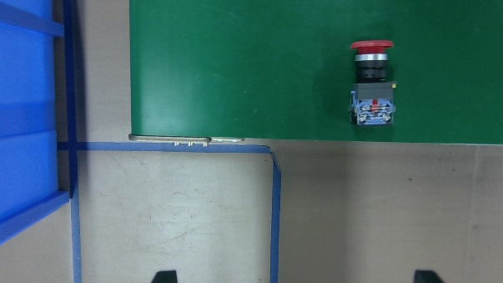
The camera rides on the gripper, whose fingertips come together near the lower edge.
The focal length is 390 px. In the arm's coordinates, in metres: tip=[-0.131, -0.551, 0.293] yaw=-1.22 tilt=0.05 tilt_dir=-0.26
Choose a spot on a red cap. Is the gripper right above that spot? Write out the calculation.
Red cap: pixel (365, 46)
Going straight down, the gripper lands at: (274, 168)
Gap right in the picture ≈ 0.088 m
Gap up in the picture ≈ 0.129 m
Picture right, in the arm's axes = (cos(yaw), sin(yaw)) = (cos(-1.22), sin(-1.22)) = (0.344, -0.939)
Picture up, in the arm's axes = (-sin(yaw), cos(yaw)) = (0.939, 0.344)
Move = gap right · picture right + gap up · picture up = 0.088 · (0.344, -0.939) + 0.129 · (0.939, 0.344) = (0.151, -0.038) m
New position = tip + move = (-0.131, -0.551) + (0.151, -0.038) = (0.020, -0.589) m
Distance to move = √(0.151² + (-0.038)²) = 0.156 m
Lined up (within 0.02 m)? 0.156 ≥ 0.02, so no
